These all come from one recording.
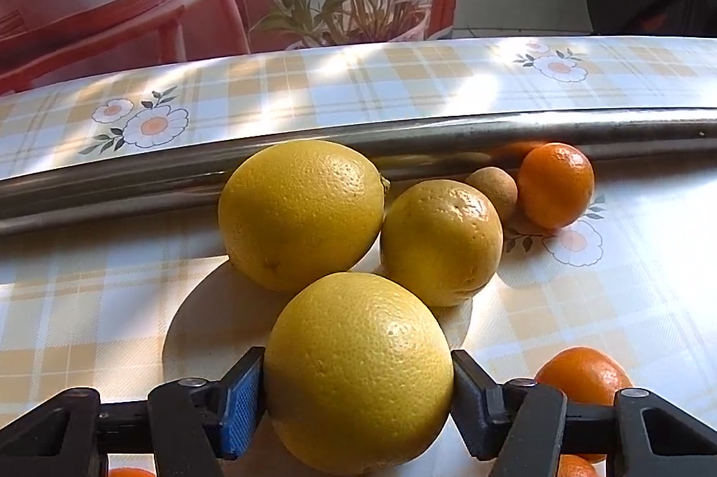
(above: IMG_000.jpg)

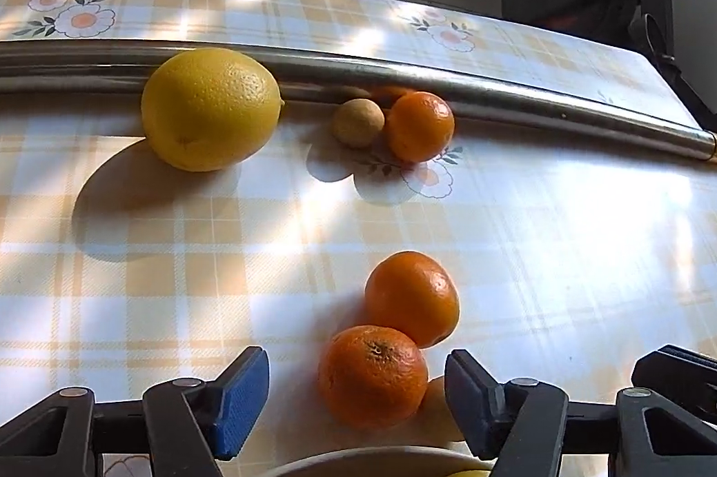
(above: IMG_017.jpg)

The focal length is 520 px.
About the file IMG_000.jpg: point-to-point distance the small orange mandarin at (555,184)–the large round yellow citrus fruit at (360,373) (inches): 5.3
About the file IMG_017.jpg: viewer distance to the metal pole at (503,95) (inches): 11.7
